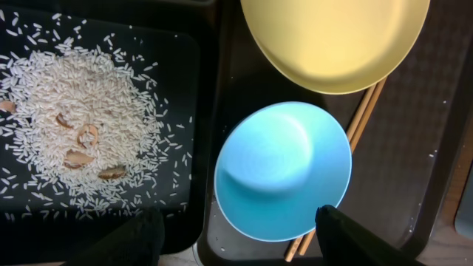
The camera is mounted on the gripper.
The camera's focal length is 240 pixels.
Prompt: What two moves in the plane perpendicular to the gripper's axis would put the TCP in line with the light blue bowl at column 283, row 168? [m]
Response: 0.046 m to the right, then 0.067 m down

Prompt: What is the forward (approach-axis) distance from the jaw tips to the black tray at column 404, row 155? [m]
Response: about 0.169 m

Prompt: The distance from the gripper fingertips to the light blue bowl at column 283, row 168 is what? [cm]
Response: about 15.6 cm

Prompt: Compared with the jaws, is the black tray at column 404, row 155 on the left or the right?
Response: right

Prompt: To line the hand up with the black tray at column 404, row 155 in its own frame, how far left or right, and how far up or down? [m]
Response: 0.195 m to the right, then 0.074 m down

